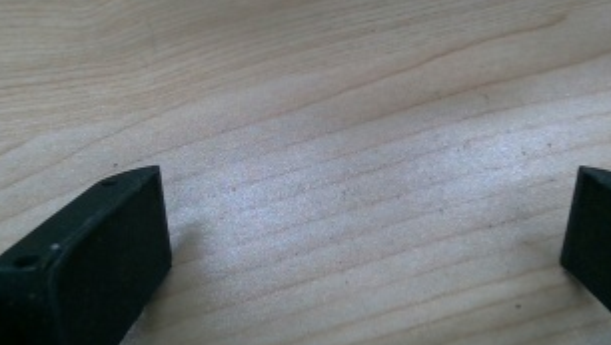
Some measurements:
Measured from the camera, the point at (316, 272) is 9.8 cm away.
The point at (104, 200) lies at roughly 7.0 cm from the camera.
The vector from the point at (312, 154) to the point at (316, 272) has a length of 3.0 cm.
